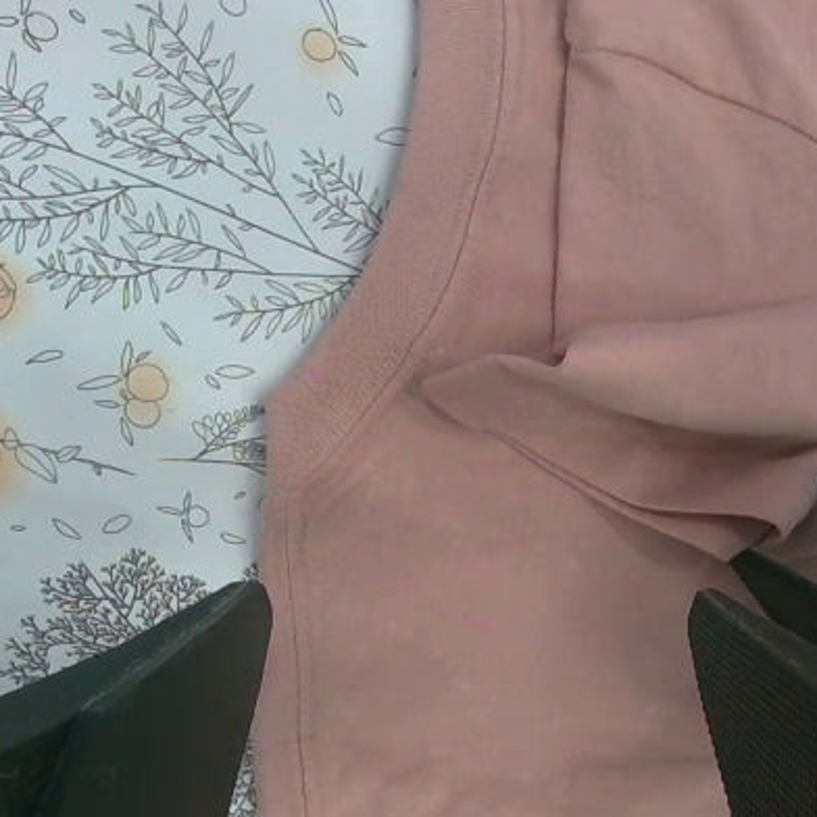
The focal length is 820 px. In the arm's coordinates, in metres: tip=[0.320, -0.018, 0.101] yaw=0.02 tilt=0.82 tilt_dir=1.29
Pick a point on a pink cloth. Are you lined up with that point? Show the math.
Pink cloth: at (711, 255)
Spot straight below the gripper: (383, 540)
Error right in the image ~ 0.100 m
Error up in the image ~ 0.084 m
Image right, in the arm's axes = (cos(yaw), sin(yaw)) = (cos(0.02), sin(0.02)) = (1.000, 0.020)
Image up, in the arm's axes = (-sin(yaw), cos(yaw)) = (-0.020, 1.000)
Move = error right * image right + error up * image up = 0.100 * (1.000, 0.020) + 0.084 * (-0.020, 1.000) = (0.098, 0.086) m
Goal = tip + move = (0.320, -0.018) + (0.098, 0.086) = (0.418, 0.068) m
Length of the move = sqrt(0.098**2 + 0.086**2) = 0.130 m
Lined up (within 0.02 m)? 0.130 >= 0.02, so no
